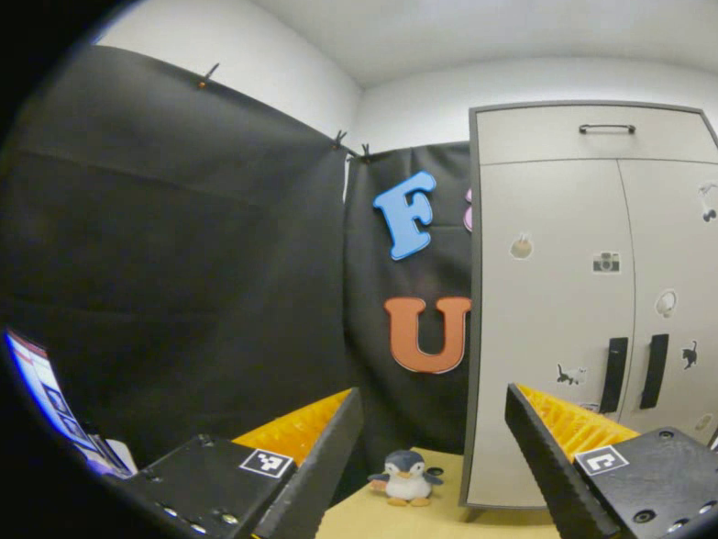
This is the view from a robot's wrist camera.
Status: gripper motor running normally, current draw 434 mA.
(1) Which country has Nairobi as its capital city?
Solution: Kenya
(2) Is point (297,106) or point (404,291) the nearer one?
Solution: Point (404,291)
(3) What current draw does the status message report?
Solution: 434 mA
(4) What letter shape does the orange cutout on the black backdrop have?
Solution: It is shaped like a capital U.
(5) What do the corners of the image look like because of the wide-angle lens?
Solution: The corners on the left are dark, with a curved edge to the view.
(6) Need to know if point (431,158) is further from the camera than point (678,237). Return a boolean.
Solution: True
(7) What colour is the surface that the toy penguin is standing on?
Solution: Pale yellow or tan
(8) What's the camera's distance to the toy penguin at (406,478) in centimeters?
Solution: 54.1 cm
